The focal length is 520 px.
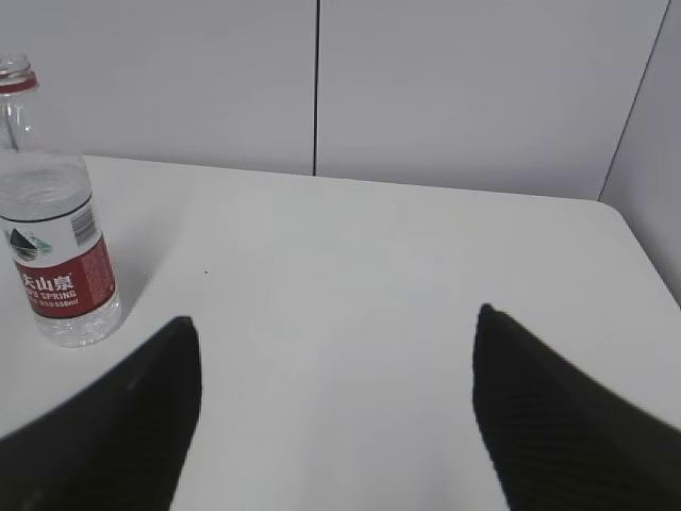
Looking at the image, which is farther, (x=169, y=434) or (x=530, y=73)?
(x=530, y=73)

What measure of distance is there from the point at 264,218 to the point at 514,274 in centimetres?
27.2

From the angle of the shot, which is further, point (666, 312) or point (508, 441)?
point (666, 312)

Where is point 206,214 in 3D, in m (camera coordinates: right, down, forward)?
(-0.152, -0.024, 0.584)

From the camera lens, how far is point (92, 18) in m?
0.60

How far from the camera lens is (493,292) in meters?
0.50

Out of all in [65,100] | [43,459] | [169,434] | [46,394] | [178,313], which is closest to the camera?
[43,459]

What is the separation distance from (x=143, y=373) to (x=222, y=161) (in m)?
0.62

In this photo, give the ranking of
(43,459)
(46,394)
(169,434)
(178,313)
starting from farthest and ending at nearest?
(178,313) > (46,394) > (169,434) > (43,459)

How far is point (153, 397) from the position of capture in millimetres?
92

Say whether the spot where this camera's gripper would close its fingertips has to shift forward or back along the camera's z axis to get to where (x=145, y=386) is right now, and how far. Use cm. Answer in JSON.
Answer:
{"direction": "back", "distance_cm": 3.2}

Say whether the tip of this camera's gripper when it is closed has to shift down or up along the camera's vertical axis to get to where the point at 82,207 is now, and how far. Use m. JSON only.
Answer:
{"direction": "up", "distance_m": 0.045}

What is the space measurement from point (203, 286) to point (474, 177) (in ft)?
1.26

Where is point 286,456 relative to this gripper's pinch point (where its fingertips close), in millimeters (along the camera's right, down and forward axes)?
(-36, 119, 225)

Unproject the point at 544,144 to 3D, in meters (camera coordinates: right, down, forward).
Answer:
(0.253, -0.116, 0.659)

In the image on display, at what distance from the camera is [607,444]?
2.76 inches

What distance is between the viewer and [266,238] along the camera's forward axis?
0.55 m

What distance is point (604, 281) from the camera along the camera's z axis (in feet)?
1.71

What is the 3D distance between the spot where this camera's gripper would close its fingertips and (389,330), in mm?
334

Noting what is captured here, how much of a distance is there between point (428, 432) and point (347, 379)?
7.2 cm

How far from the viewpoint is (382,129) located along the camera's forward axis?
2.134 ft

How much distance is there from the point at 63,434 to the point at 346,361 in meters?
0.35

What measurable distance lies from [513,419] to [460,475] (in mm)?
274

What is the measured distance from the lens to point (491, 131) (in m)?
0.65

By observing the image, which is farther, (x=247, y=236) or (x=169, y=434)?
(x=247, y=236)

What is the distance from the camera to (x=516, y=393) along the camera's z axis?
0.10m

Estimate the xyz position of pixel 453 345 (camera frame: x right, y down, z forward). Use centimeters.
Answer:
(9.3, 9.1, 43.7)
